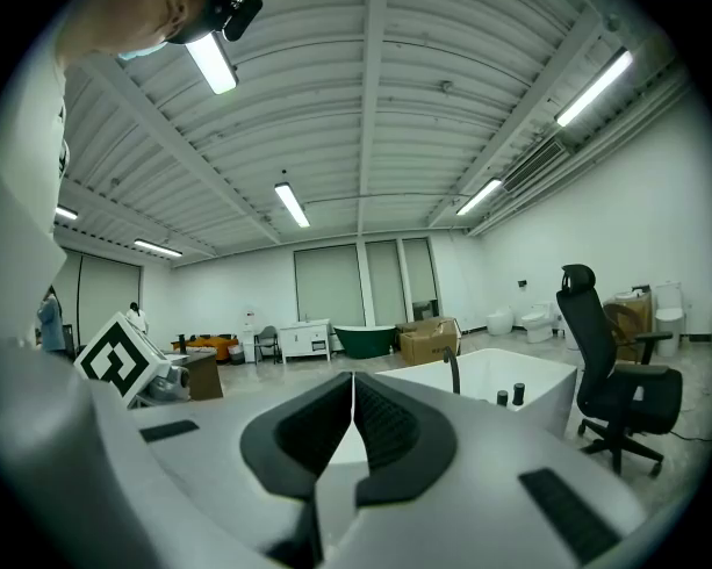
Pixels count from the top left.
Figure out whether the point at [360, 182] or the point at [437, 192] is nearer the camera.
the point at [360, 182]
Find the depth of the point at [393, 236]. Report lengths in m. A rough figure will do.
4.2 m
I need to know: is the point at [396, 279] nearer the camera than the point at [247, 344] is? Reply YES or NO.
NO
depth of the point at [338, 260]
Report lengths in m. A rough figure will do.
4.1 m
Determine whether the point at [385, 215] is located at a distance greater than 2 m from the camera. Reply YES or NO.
YES
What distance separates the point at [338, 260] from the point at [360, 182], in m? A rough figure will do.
2.0 m
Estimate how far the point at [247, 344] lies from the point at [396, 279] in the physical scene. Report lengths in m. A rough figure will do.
3.7 m
